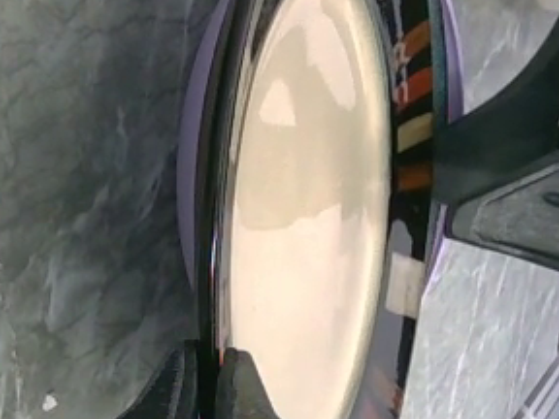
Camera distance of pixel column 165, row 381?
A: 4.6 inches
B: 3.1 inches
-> A: 4.6 inches
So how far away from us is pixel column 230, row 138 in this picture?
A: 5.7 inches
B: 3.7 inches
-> A: 5.7 inches
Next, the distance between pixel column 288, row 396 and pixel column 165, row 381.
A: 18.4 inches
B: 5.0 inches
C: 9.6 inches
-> B: 5.0 inches
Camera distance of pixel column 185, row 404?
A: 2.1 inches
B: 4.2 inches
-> B: 4.2 inches
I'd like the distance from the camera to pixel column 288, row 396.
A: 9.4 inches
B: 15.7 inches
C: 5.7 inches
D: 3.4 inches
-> A: 9.4 inches
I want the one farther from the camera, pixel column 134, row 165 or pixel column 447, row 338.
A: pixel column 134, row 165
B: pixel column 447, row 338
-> B: pixel column 447, row 338
